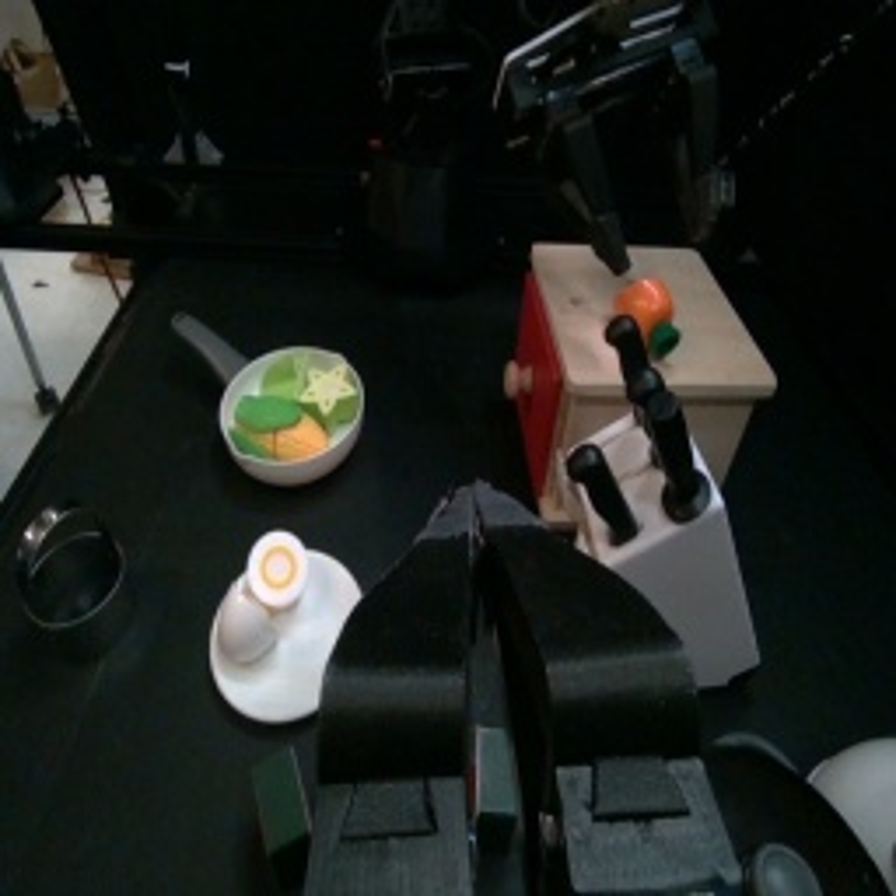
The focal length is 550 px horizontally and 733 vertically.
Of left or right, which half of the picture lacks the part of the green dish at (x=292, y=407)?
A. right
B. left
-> A
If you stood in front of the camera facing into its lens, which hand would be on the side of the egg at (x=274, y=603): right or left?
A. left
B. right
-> B
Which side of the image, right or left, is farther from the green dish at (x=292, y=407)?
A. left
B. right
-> B
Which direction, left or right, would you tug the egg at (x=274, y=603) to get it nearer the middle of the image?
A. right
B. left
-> A
